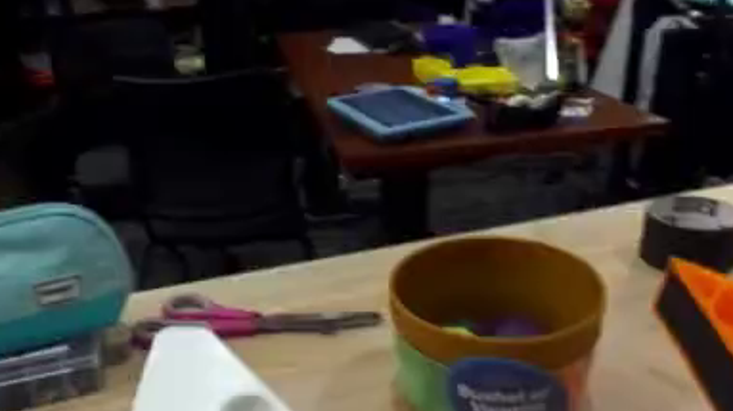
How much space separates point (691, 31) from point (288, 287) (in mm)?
2238

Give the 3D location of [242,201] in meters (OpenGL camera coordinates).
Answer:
(-0.346, 0.010, -1.922)

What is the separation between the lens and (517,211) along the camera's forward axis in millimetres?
3069

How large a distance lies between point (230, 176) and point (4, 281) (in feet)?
4.70

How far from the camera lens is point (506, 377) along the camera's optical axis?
0.40 m

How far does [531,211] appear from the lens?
306.5 centimetres

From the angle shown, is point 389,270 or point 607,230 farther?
point 607,230

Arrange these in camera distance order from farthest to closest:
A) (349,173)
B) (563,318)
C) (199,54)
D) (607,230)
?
(199,54) → (349,173) → (607,230) → (563,318)

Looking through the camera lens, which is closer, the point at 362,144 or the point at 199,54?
the point at 362,144

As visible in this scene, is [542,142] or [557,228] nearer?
[557,228]

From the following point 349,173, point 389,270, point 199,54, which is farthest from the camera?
point 199,54

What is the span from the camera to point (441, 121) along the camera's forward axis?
1.43 metres

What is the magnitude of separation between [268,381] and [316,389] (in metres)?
0.04

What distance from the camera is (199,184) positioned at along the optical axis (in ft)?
6.25

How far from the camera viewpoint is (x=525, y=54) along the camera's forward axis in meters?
1.74

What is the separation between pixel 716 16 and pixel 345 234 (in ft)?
4.79

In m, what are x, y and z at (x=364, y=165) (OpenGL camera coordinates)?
(-0.005, 0.077, -1.358)

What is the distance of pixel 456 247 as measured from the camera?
514 mm

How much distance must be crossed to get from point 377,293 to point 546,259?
189 mm

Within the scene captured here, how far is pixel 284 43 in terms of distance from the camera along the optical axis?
260.4cm

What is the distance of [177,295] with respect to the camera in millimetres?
635

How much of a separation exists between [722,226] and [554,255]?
0.788ft

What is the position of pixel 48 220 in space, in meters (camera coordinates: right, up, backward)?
(-0.239, -0.012, -0.515)
